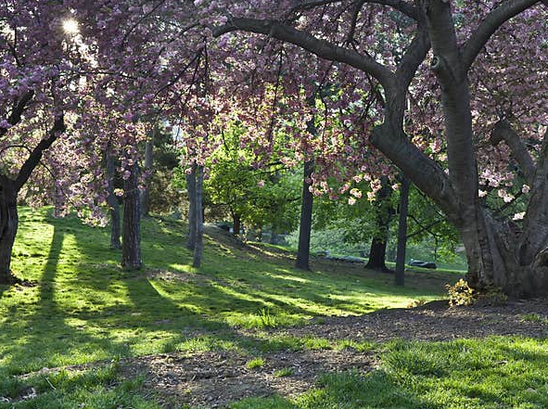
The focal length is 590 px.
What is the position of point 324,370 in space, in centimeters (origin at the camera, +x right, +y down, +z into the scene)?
(64, 207, 737)

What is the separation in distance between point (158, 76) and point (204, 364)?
6.65 m

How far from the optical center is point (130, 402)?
264 inches

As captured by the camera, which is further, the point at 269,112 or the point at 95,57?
the point at 269,112

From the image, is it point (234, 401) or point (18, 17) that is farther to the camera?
point (18, 17)

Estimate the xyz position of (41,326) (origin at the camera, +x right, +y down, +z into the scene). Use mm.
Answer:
(-5719, 3007, 14526)

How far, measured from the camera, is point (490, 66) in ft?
49.1

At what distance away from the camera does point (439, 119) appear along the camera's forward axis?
54.4 feet

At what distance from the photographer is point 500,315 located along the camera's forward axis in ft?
32.9

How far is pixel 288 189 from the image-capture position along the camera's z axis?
1617 inches

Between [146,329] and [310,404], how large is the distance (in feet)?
26.9

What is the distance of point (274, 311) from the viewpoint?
58.9 feet

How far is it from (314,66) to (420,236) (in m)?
23.2

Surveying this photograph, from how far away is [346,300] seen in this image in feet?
72.5

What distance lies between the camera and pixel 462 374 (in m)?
6.75

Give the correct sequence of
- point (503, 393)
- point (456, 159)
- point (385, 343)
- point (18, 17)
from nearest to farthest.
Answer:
point (503, 393) → point (385, 343) → point (456, 159) → point (18, 17)

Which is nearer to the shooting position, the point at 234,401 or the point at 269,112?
the point at 234,401

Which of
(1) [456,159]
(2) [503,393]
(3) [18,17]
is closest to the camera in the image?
(2) [503,393]

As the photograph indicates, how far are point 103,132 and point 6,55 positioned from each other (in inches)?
153

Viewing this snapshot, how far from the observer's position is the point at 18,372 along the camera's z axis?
8.69 metres

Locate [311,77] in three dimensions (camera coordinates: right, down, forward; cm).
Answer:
(97, -332, 1532)

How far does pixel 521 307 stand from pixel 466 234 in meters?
1.78

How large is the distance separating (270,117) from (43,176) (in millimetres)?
11267
